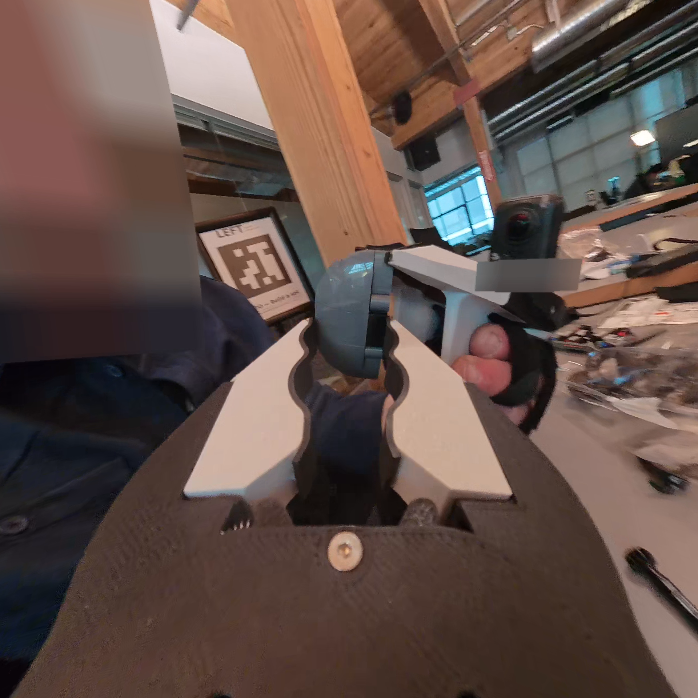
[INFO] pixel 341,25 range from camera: 298.6 centimeters
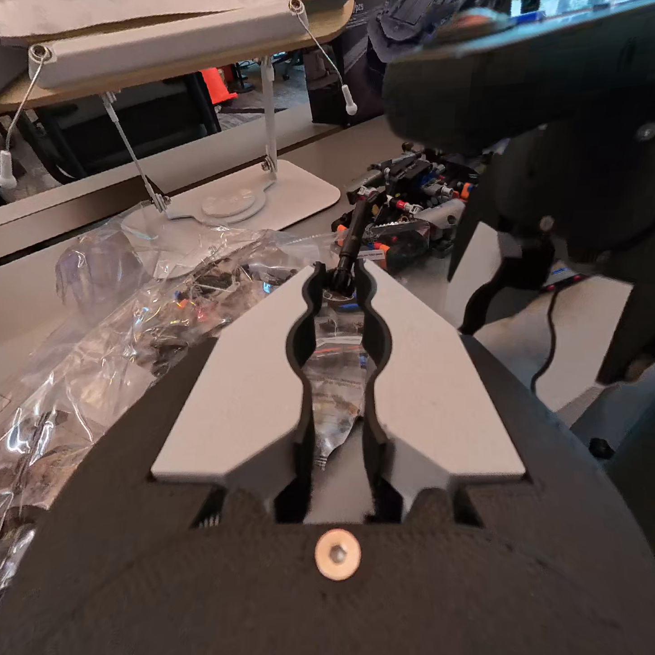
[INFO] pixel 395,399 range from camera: 7.8 centimeters
